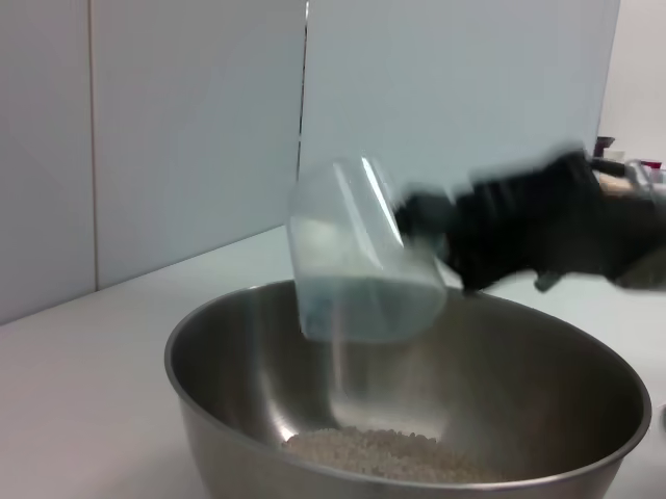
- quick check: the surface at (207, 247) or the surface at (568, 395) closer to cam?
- The surface at (568, 395)
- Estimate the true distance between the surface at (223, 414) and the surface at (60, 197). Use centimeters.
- 30.4 cm
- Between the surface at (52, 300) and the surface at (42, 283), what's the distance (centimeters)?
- 2.2 cm
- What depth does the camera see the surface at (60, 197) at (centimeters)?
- 54.9 cm
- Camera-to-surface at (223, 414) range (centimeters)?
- 33.8 cm
